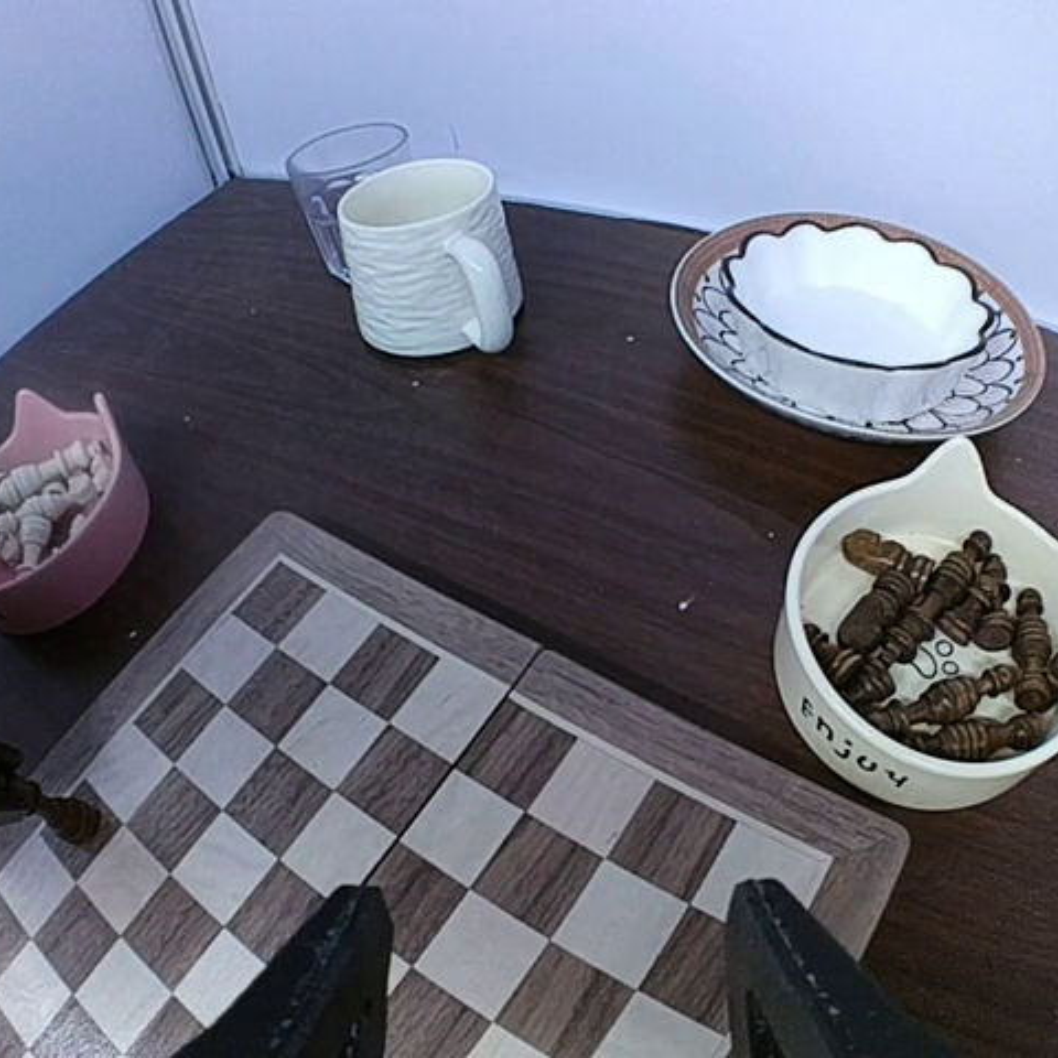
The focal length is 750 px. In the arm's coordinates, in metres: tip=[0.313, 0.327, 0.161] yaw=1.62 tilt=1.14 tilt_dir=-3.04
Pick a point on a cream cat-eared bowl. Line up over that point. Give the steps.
Cream cat-eared bowl: pixel (867, 739)
Going straight down, the gripper lands at: (606, 999)
Offset right in the picture ≈ 0.087 m
Offset up in the picture ≈ 0.071 m
Picture right, in the arm's axes = (cos(yaw), sin(yaw)) = (cos(1.62), sin(1.62)) = (-0.049, 0.999)
Picture up, in the arm's axes = (-sin(yaw), cos(yaw)) = (-0.999, -0.049)
Move = offset right × picture right + offset up × picture up = 0.087 × (-0.049, 0.999) + 0.071 × (-0.999, -0.049) = (-0.075, 0.083) m
Goal = tip + move = (0.313, 0.327) + (-0.075, 0.083) = (0.238, 0.410) m
Length of the move = √((-0.075)² + 0.083²) = 0.112 m
Lined up already (within 0.02 m)? 0.112 ≥ 0.02, so no
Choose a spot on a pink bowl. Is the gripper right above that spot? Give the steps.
Pink bowl: pixel (62, 563)
Going straight down, the gripper lands at: (606, 999)
Offset right in the picture ≈ -0.242 m
Offset up in the picture ≈ 0.167 m
Picture right, in the arm's axes = (cos(yaw), sin(yaw)) = (cos(1.62), sin(1.62)) = (-0.049, 0.999)
Picture up, in the arm's axes = (-sin(yaw), cos(yaw)) = (-0.999, -0.049)
Move = offset right × picture right + offset up × picture up = -0.242 × (-0.049, 0.999) + 0.167 × (-0.999, -0.049) = (-0.155, -0.250) m
Goal = tip + move = (0.313, 0.327) + (-0.155, -0.250) = (0.158, 0.077) m
Length of the move = √((-0.155)² + (-0.250)²) = 0.294 m
Lined up (within 0.02 m)? 0.294 ≥ 0.02, so no
